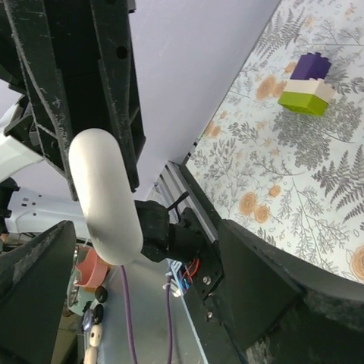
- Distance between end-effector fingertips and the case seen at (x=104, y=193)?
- It measures 25mm.
